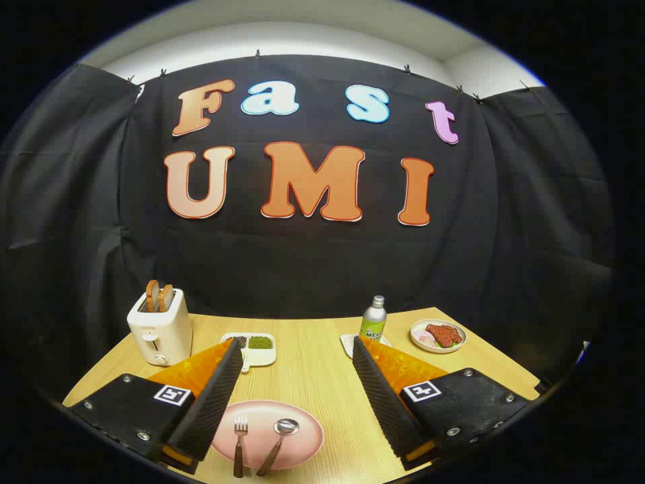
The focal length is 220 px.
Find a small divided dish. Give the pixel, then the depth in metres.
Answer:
(259, 349), 0.490 metres

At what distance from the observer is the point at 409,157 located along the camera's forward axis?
0.77 metres

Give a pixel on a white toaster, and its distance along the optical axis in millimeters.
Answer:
(160, 329), 330 millimeters

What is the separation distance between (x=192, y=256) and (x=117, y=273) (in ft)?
1.35

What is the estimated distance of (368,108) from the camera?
706mm

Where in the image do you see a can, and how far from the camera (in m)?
[373,318], 0.486 m

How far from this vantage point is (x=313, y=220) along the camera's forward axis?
76.5cm

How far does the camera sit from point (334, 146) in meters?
0.73

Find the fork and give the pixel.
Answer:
(240,444)

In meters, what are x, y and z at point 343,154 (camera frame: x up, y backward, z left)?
(0.360, -0.733, -0.083)

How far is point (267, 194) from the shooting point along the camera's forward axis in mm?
730

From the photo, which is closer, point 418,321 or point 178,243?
point 418,321

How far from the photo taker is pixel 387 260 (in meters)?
0.82

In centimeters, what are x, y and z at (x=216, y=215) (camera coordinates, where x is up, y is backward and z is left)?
(11.4, -72.2, 37.7)

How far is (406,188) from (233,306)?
857mm

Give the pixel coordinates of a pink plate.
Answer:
(308,431)

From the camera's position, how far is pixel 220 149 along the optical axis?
678 mm

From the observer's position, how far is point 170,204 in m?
0.69

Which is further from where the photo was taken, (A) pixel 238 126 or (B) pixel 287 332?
(A) pixel 238 126

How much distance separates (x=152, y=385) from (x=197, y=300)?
0.86m

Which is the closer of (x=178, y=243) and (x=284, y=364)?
(x=284, y=364)

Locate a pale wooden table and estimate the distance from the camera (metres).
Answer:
(311, 376), 0.419 metres

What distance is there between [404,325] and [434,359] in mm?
217
